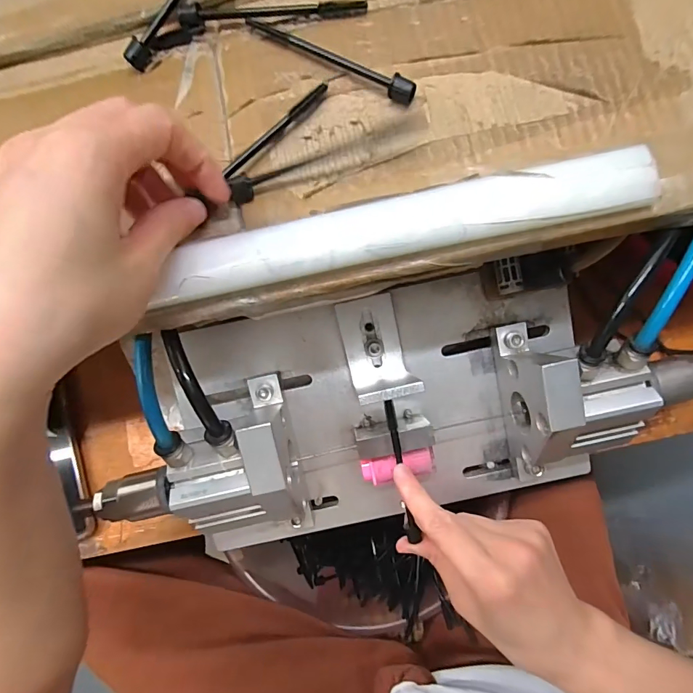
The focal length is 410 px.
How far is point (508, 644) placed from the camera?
209 mm

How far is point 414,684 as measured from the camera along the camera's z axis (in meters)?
0.323

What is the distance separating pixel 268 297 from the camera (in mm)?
202

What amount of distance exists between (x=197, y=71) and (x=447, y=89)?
134 millimetres

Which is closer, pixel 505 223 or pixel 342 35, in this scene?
pixel 505 223

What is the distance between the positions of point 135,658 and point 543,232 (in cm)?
46.8

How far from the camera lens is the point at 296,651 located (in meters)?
0.374

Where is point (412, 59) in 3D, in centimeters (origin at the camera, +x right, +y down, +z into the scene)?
(3.5, -14.8, 22.4)

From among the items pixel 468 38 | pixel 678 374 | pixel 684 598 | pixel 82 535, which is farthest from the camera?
pixel 684 598

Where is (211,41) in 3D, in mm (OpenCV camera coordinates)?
(-73, -166, 238)

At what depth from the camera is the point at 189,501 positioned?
0.219m

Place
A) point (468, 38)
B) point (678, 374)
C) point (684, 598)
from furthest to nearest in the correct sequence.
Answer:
1. point (684, 598)
2. point (678, 374)
3. point (468, 38)

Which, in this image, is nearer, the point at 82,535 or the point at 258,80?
the point at 258,80

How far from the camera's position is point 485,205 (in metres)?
0.188

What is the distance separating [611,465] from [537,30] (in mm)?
811

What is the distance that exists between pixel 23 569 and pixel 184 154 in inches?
7.62

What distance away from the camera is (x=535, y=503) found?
446 mm

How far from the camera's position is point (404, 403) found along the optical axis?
0.940ft

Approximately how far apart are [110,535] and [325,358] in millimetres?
221

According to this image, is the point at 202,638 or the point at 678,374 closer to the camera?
the point at 678,374

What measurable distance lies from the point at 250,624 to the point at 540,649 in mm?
284

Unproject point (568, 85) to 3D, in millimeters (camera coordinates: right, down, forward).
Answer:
(110, -128, 211)

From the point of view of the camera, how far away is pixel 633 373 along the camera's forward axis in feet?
0.746
